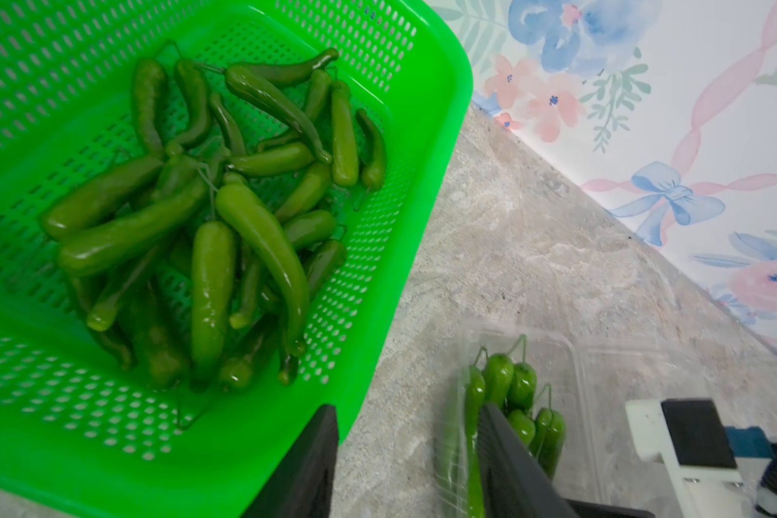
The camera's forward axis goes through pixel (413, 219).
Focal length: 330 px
Using camera axes x right, y down, z forward, what displacement in inches would take the gripper's fingertips to the small green pepper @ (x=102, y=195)? -> (-6.6, -2.7, 3.4)
